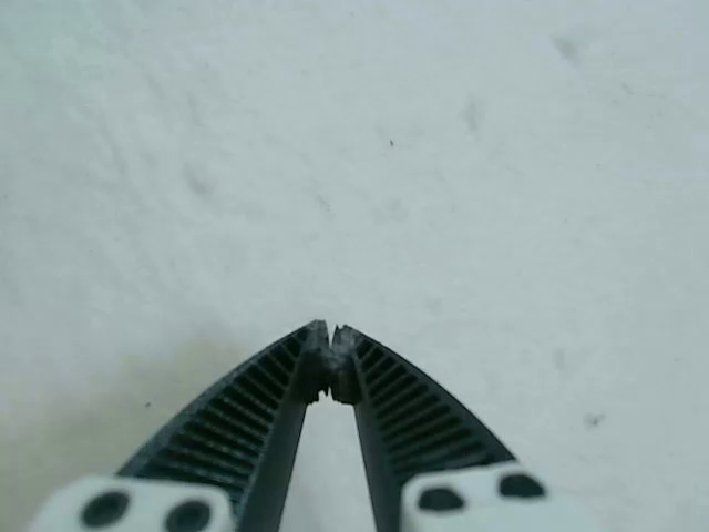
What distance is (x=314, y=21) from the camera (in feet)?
0.810

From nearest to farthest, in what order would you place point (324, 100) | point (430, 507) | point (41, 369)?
point (430, 507) < point (41, 369) < point (324, 100)

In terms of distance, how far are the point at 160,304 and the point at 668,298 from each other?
239 mm

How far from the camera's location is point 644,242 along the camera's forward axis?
0.833 ft

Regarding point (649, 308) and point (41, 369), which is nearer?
point (41, 369)

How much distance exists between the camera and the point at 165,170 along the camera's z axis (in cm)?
21.6

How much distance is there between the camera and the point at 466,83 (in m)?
0.255

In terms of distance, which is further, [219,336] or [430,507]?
[219,336]

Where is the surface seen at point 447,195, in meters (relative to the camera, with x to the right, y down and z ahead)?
(0.047, -0.030, 0.238)

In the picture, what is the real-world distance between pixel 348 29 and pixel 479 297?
14.5 cm

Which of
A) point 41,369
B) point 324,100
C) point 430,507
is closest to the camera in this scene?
point 430,507

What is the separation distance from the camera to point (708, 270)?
0.845ft

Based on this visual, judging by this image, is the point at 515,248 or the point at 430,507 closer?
the point at 430,507

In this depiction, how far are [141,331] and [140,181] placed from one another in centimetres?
6.3

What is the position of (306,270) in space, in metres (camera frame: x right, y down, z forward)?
(-0.018, 0.005, 0.218)

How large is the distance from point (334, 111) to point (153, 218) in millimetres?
95

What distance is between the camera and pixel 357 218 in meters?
0.227

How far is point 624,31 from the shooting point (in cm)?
28.2

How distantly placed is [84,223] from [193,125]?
0.061 m

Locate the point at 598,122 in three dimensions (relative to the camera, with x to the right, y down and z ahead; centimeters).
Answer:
(13.1, -7.1, 26.5)

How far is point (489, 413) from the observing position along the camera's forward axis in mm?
220

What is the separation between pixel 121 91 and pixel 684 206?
28.1 cm

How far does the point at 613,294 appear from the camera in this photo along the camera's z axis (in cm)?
24.4
